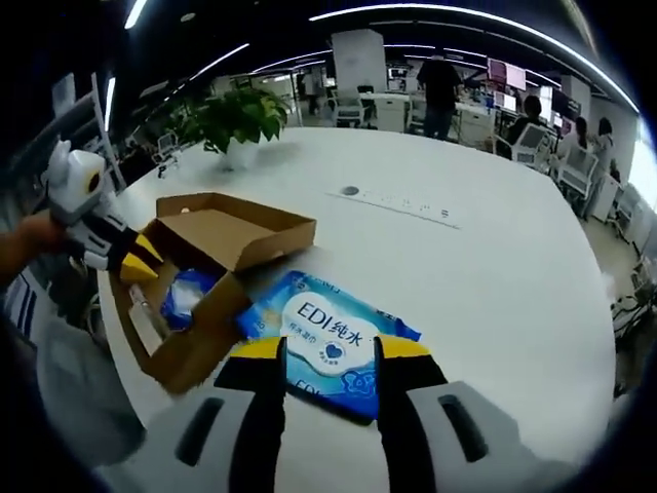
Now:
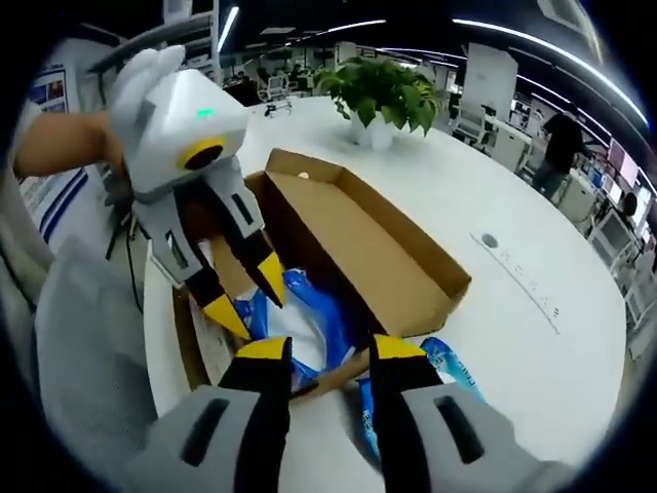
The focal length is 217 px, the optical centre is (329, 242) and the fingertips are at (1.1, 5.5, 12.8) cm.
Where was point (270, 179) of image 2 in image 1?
[160, 221]
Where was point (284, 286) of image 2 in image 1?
[180, 280]
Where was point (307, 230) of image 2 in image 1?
[186, 242]
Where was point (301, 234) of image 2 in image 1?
[186, 247]
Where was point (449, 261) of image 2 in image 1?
[290, 216]
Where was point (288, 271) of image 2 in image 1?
[183, 272]
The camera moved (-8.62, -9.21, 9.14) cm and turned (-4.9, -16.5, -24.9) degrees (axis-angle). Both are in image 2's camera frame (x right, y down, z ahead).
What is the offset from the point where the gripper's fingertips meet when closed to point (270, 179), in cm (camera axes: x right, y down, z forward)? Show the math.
Same point in image 1: (160, 221)
Lens distortion: too large to triangulate
Depth ≈ 29.7 cm
Right of the camera ≈ -8.5 cm
Down from the camera ≈ -9.2 cm
From the fingertips = (right, down, depth) - fingertips = (-8.5, -9.2, 29.7) - (1.1, 5.5, 12.8) = (-9.6, -14.7, 16.9) cm
Is that point where the fingertips would close? no
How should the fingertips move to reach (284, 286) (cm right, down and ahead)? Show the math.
Same point in image 1: (180, 280)
Lens distortion: too large to triangulate
Depth ≈ 21.0 cm
Right of the camera = (x - centre x) * depth / focal length = (284 - 329) * 21.0 / 217 = -4.4 cm
Down from the camera = (y - centre y) * depth / focal length = (286 - 242) * 21.0 / 217 = 4.3 cm
From the fingertips = (right, down, depth) - fingertips = (-4.4, 4.3, 21.0) - (1.1, 5.5, 12.8) = (-5.5, -1.2, 8.2) cm
Is that point where the fingertips would close? no
